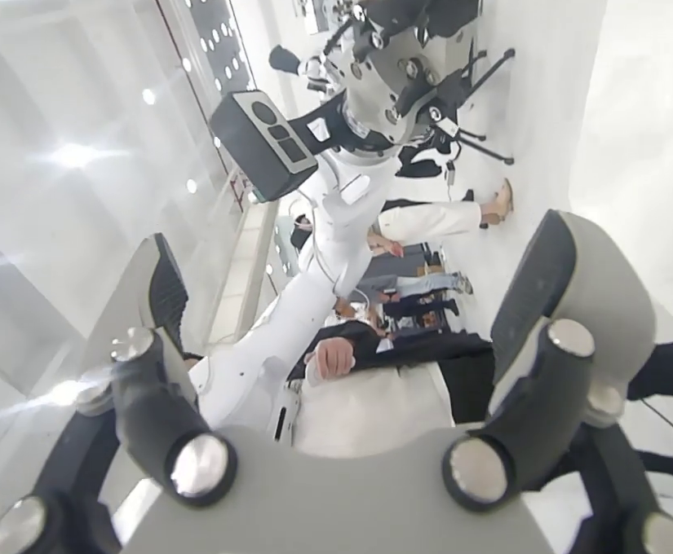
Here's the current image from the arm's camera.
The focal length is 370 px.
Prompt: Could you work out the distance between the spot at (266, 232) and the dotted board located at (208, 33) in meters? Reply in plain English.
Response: The Euclidean distance from the spot at (266, 232) to the dotted board located at (208, 33) measures 3.82 m.

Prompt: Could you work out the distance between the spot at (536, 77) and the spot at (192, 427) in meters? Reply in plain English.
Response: The Euclidean distance from the spot at (536, 77) to the spot at (192, 427) measures 2.15 m.

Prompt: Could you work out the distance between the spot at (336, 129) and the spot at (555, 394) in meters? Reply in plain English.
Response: The Euclidean distance from the spot at (336, 129) to the spot at (555, 394) measures 0.24 m.

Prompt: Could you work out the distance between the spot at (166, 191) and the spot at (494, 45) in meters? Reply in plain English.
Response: The Euclidean distance from the spot at (166, 191) to the spot at (494, 45) measures 5.07 m.

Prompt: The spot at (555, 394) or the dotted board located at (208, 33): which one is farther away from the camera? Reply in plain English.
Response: Comparing the spot at (555, 394) with the dotted board located at (208, 33), the object at greater depth is the dotted board located at (208, 33).

